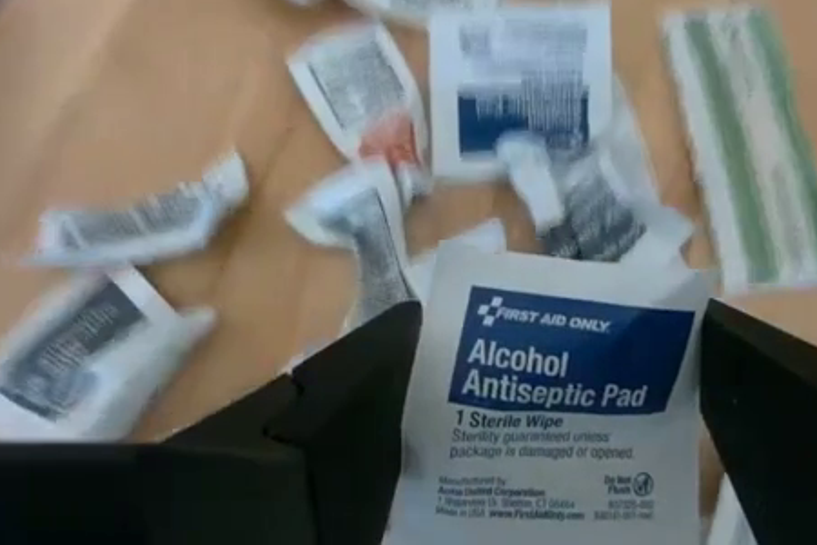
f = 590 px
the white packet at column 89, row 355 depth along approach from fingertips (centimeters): 3
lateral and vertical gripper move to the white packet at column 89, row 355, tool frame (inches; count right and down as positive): [-5, 1]
